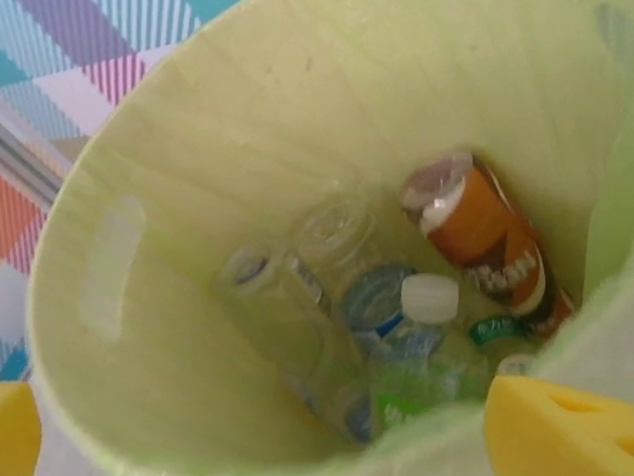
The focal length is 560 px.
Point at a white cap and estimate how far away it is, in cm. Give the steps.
Position in the image: (430, 298)
Endpoints: (401, 298), (459, 298)
Span in pixels = 459 − 401 = 58 px
Actual span ≈ 3.3 cm
Depth = focal length × actual span ÷ span in pixels = 560 × 3.3 ÷ 58 = 31.9 cm
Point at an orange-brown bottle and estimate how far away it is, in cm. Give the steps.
Position in the image: (454, 200)
Endpoints: (462, 271), (523, 216)
Span in pixels = √((523 − 462)² + (271 − 216)²) = 82 px
Actual span ≈ 4.8 cm
Depth = focal length × actual span ÷ span in pixels = 560 × 4.8 ÷ 82 = 32.8 cm
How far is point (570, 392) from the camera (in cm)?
8.1
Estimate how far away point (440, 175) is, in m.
0.34
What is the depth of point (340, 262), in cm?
35.2
